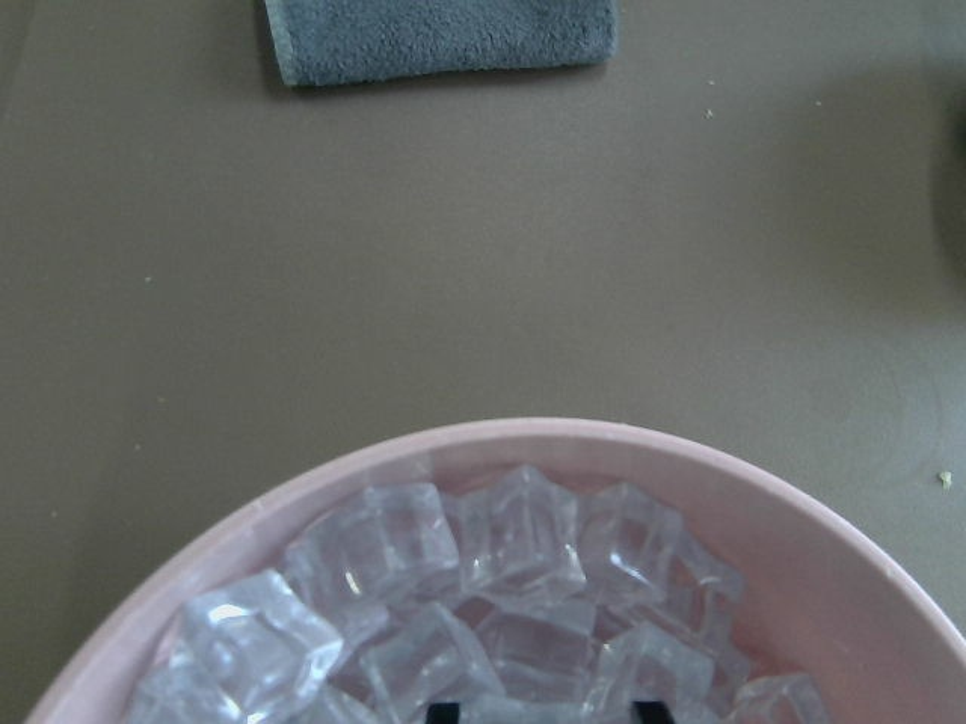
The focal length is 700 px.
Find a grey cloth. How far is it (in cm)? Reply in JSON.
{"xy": [329, 41], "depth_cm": 23.7}
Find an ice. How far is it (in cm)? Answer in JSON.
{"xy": [433, 662], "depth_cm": 16.2}
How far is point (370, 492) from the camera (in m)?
0.143
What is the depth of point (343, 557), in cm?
14.8
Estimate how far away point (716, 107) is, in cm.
26.9
